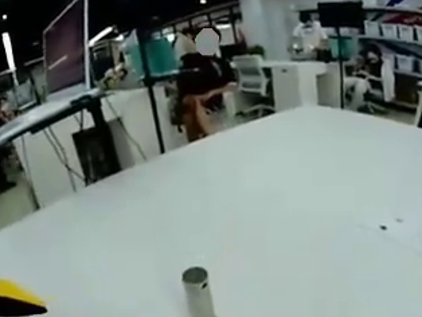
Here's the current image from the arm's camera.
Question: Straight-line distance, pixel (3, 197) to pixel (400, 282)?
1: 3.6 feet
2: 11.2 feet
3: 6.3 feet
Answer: 2

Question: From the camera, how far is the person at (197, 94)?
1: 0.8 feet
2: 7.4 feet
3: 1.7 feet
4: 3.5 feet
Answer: 2

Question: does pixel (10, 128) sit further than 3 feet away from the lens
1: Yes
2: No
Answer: 2

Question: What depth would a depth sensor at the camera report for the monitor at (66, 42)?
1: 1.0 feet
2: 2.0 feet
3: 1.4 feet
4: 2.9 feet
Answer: 2

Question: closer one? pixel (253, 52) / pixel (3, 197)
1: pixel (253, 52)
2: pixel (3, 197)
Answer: 2

